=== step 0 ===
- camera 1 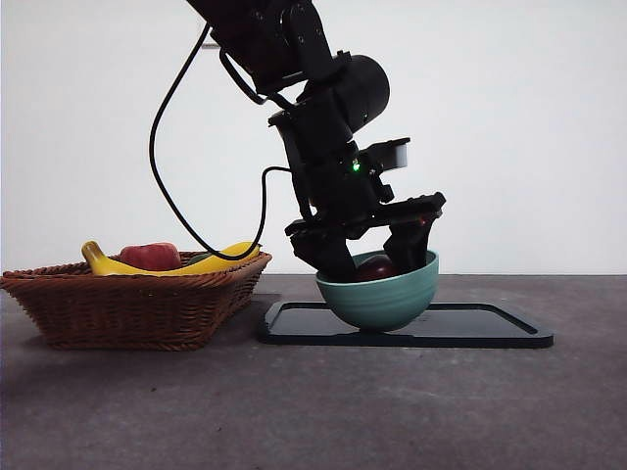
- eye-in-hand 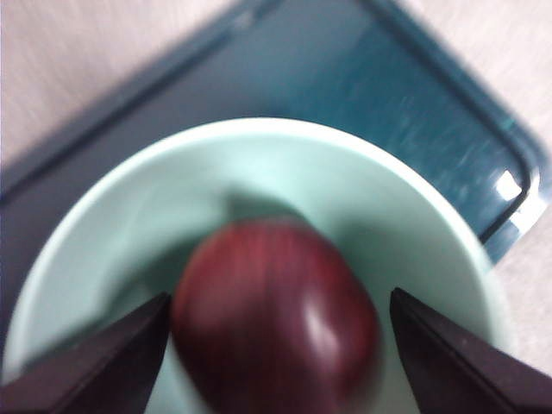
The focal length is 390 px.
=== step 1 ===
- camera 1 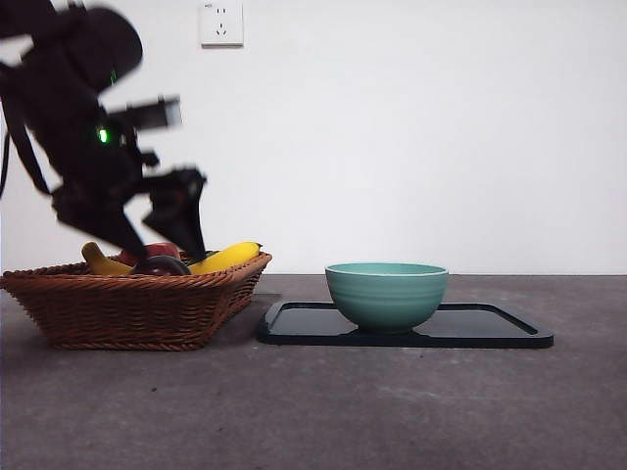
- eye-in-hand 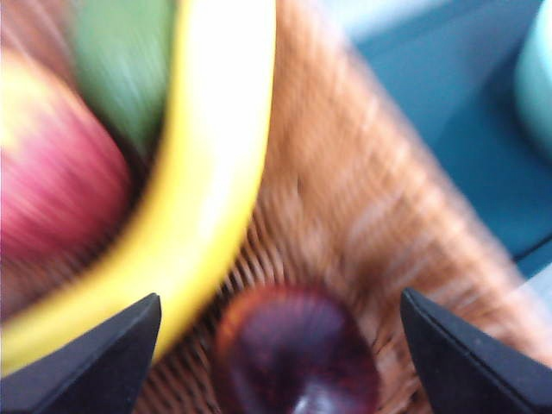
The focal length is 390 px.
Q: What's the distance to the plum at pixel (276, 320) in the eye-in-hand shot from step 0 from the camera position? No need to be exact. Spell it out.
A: ten centimetres
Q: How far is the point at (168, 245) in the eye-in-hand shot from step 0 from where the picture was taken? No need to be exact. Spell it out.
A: fourteen centimetres
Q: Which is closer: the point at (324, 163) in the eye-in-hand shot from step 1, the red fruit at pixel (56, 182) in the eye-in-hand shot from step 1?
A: the red fruit at pixel (56, 182) in the eye-in-hand shot from step 1
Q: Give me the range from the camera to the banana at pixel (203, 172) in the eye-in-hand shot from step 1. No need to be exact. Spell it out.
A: fifteen centimetres
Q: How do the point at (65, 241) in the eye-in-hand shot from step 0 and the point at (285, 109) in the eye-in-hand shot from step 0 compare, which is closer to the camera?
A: the point at (65, 241) in the eye-in-hand shot from step 0
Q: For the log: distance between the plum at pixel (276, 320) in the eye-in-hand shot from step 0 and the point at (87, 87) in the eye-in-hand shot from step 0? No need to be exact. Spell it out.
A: thirteen centimetres
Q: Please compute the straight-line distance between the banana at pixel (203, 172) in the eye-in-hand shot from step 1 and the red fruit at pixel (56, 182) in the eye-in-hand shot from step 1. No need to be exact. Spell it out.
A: five centimetres
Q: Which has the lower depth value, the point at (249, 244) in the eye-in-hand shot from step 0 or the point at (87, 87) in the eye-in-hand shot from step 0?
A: the point at (249, 244) in the eye-in-hand shot from step 0
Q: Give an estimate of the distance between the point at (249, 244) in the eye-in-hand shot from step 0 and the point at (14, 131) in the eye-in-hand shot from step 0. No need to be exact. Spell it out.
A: twelve centimetres
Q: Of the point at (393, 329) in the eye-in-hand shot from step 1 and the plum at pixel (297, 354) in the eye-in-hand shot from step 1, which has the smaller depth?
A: the plum at pixel (297, 354) in the eye-in-hand shot from step 1
